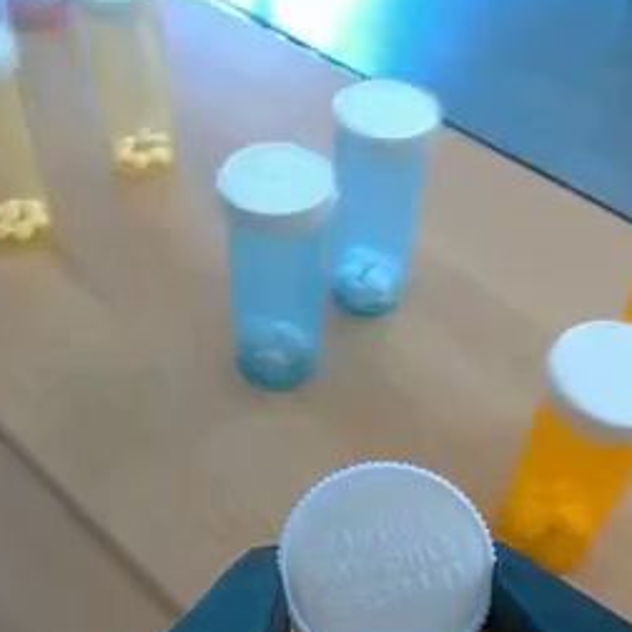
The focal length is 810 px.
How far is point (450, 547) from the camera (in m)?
0.095
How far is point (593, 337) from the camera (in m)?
0.155
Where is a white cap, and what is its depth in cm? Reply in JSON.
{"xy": [387, 555], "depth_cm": 9.4}
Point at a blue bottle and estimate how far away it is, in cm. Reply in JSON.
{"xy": [387, 114], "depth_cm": 19.6}
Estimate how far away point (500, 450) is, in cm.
21.3
